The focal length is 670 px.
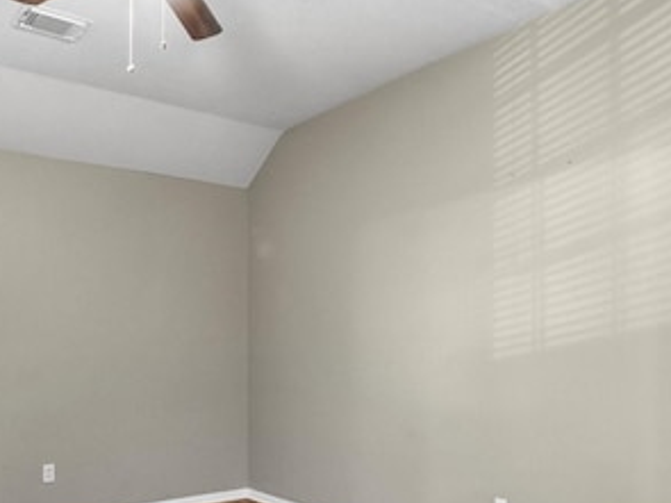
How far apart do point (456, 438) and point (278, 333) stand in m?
1.79

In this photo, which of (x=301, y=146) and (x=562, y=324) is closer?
(x=562, y=324)

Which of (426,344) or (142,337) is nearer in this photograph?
(426,344)

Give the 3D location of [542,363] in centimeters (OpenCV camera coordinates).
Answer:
(98, 54, 317)

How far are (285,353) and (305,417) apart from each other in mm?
512

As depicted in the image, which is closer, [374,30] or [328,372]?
[374,30]

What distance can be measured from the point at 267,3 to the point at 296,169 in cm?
181

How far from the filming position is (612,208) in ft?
9.84

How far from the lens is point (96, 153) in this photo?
180 inches

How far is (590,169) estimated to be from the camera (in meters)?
3.10

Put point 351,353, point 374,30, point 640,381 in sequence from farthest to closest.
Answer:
1. point 351,353
2. point 374,30
3. point 640,381

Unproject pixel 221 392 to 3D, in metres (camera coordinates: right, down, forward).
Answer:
(-0.88, 1.11, 5.03)

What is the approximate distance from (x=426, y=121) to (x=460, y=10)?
0.74 metres

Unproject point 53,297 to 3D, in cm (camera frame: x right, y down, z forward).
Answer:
(-188, 32, 436)

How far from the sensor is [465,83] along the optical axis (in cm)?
370

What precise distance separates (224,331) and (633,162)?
3.19 m

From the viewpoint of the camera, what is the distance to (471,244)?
3.58 m

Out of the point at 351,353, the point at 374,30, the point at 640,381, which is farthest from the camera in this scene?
the point at 351,353

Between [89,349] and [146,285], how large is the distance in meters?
0.61

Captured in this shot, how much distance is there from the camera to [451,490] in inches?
137

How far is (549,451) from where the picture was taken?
309 cm

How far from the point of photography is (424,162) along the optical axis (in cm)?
390

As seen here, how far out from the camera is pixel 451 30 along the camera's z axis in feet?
11.4
